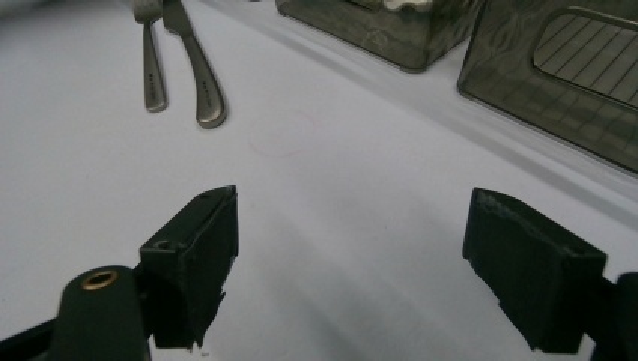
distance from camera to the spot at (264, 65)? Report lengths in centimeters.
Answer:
23.4 centimeters
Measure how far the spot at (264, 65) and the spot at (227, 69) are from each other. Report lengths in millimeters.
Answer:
26 millimeters
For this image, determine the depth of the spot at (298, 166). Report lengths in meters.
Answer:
0.173 meters
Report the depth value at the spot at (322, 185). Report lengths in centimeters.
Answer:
16.4 centimeters
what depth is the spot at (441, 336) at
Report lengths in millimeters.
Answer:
118 millimeters
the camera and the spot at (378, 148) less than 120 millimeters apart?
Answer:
No
